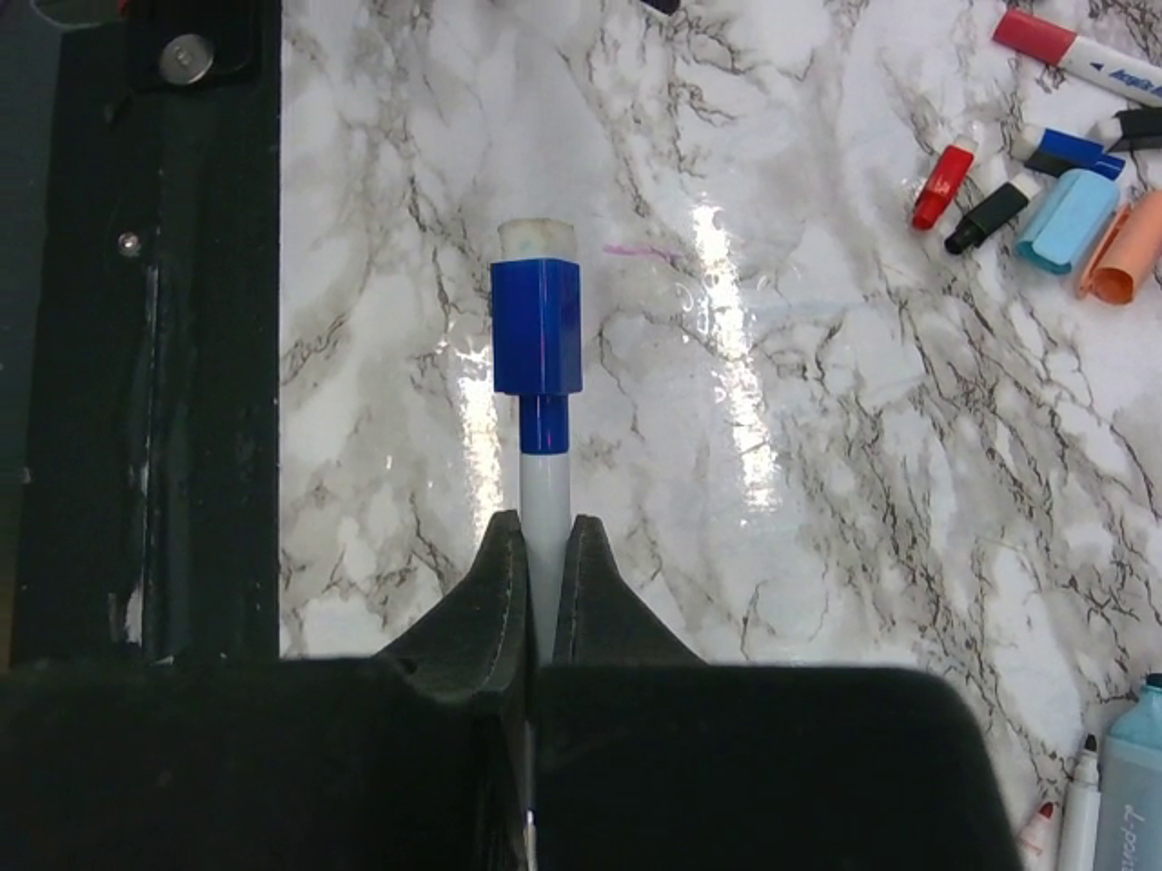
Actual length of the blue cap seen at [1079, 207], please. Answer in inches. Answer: 1.6
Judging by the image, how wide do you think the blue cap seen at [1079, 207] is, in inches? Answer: 0.9
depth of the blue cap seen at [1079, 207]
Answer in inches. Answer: 10.7
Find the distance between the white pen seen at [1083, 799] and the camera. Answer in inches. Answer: 9.4
